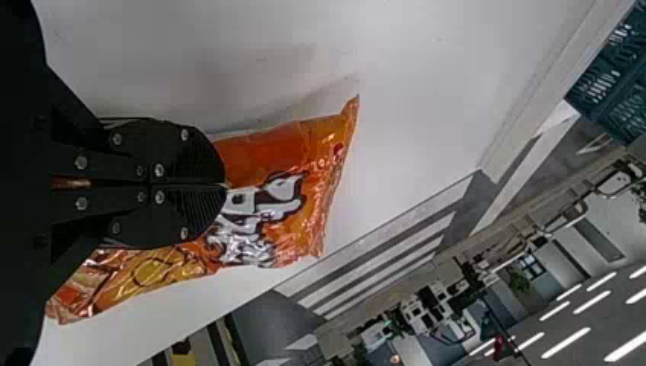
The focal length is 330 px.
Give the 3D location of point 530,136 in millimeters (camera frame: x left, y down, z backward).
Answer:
(-302, -67, -491)

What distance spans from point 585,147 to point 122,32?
245.71 inches

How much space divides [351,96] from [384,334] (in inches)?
363.52

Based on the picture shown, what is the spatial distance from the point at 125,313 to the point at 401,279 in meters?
6.426

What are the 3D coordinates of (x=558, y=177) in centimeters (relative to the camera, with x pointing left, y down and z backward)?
(-413.8, -7.0, -590.3)

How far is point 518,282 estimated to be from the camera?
13.243 meters

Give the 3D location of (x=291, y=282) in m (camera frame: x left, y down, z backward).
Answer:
(0.355, 0.989, -3.227)

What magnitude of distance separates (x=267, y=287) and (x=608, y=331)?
8358mm

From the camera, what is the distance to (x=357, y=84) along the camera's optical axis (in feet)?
0.929

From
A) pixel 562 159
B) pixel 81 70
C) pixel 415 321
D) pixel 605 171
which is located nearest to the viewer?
pixel 81 70

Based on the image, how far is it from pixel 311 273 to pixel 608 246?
1255.9cm

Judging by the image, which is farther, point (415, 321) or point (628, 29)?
point (415, 321)

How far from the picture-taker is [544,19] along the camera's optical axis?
343 millimetres

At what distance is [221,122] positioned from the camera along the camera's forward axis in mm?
246

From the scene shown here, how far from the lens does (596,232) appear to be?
37.322ft

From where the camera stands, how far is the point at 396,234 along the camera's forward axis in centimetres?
365.6

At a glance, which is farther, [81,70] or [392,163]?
[392,163]

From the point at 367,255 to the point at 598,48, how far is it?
3.541 metres

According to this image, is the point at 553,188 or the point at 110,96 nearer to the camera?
the point at 110,96

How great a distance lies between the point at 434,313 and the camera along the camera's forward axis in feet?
29.561

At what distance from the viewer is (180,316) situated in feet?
1.587

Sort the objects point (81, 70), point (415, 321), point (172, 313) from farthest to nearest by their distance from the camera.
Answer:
point (415, 321) → point (172, 313) → point (81, 70)

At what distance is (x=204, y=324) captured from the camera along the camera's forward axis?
1.823 feet
